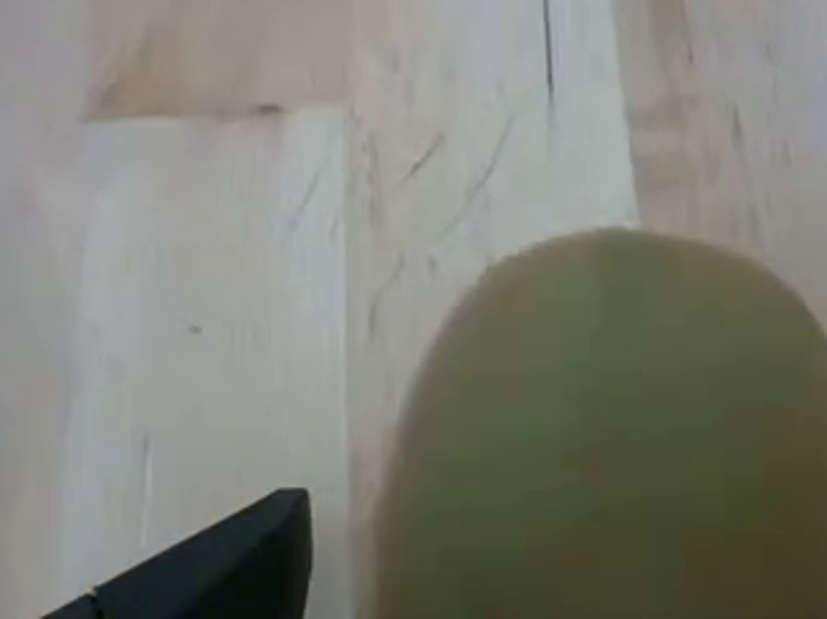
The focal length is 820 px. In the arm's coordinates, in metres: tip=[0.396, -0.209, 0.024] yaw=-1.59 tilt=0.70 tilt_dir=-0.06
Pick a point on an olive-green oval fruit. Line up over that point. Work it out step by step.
Olive-green oval fruit: at (623, 549)
Spot straight below the gripper: (563, 526)
Offset right in the image ≈ 0.002 m
Offset up in the image ≈ -0.008 m
Image right, in the arm's axes = (cos(yaw), sin(yaw)) = (cos(-1.59), sin(-1.59)) = (-0.019, -1.000)
Image up, in the arm's axes = (-sin(yaw), cos(yaw)) = (1.000, -0.019)
Move = offset right × image right + offset up × image up = 0.002 × (-0.019, -1.000) + (-0.008) × (1.000, -0.019) = (-0.008, -0.002) m
Goal = tip + move = (0.396, -0.209) + (-0.008, -0.002) = (0.388, -0.211) m
Distance to move = √((-0.008)² + (-0.002)²) = 0.008 m
Lined up before moving (within 0.02 m)? 0.008 < 0.02, so yes
